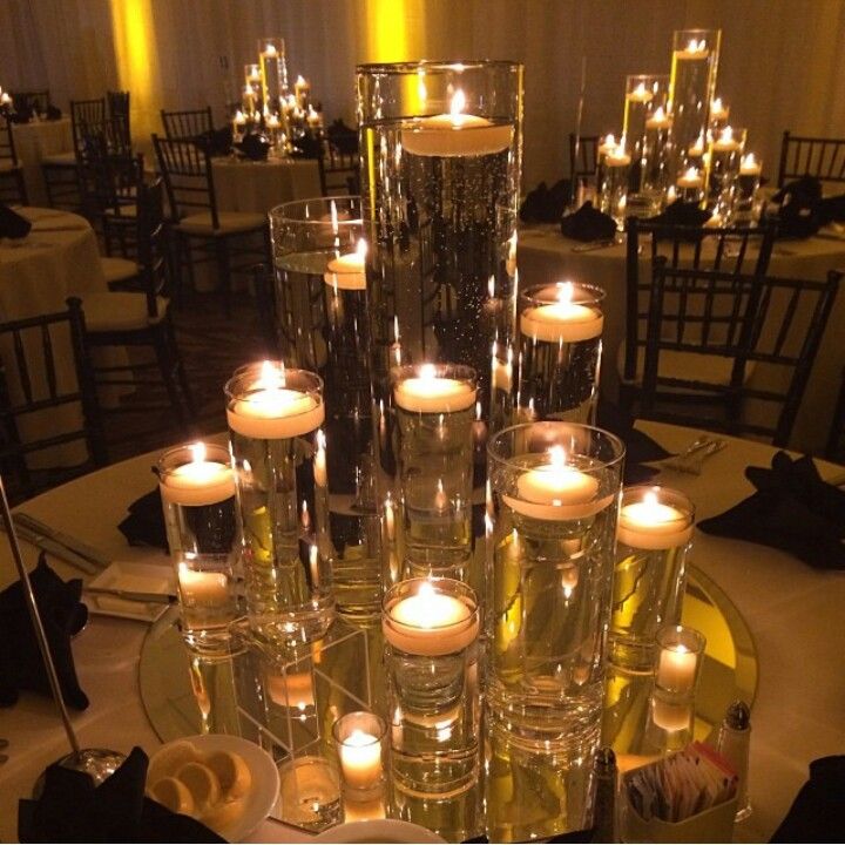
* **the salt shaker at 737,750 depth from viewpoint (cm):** 112
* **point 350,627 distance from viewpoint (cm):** 139
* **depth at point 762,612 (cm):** 142
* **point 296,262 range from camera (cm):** 143
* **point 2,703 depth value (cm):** 130
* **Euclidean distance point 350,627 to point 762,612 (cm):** 42
